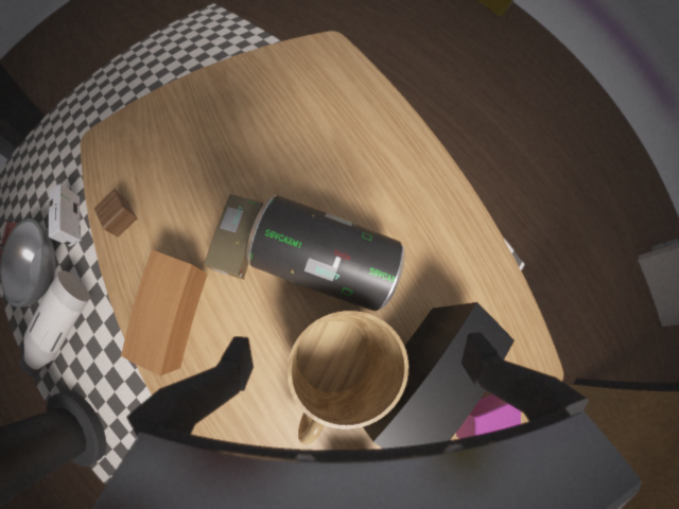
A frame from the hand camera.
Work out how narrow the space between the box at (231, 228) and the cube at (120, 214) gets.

108 millimeters

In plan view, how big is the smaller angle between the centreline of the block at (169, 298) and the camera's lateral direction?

75 degrees

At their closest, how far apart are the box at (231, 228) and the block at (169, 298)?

6 millimeters

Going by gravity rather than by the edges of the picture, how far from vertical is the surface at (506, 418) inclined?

90 degrees

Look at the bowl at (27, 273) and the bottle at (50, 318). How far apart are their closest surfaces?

10 millimeters

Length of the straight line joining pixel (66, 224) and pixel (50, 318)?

105 millimeters

